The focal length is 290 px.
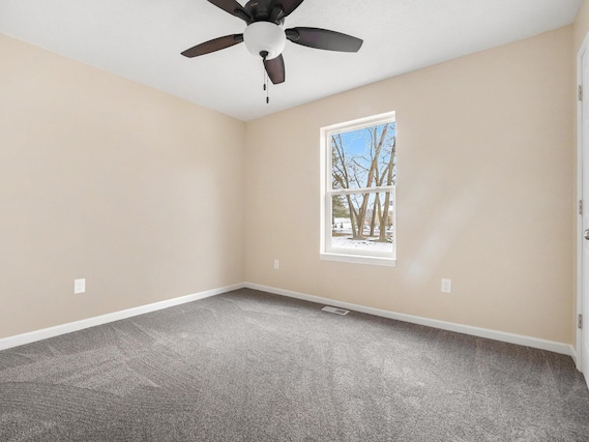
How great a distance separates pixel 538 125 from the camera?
7.46ft

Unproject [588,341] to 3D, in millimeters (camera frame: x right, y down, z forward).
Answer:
(1737, 710, 1755)

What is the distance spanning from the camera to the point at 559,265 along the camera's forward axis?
2.22 m

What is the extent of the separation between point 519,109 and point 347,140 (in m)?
1.65

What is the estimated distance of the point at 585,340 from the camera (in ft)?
6.01

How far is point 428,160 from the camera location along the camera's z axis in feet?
9.14

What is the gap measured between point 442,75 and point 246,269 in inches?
131

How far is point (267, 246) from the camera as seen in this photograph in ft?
13.4

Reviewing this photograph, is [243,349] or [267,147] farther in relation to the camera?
[267,147]

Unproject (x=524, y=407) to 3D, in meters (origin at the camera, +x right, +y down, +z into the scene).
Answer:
(1.24, 1.00, 1.60)

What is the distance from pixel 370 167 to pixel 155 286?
2.75m

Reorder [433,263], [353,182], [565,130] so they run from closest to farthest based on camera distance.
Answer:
[565,130], [433,263], [353,182]

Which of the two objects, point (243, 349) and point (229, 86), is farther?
point (229, 86)

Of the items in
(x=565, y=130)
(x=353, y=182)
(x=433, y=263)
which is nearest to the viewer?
(x=565, y=130)

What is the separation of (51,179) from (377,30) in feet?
9.65

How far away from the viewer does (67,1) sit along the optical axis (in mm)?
1939

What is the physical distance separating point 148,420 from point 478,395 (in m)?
1.81

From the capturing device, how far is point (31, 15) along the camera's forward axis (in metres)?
2.07

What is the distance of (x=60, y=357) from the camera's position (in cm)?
213

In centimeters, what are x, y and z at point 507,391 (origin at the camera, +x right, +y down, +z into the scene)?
(125, 100, 174)

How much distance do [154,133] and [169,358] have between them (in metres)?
2.37

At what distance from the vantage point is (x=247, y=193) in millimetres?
4324

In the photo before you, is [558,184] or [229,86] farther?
[229,86]
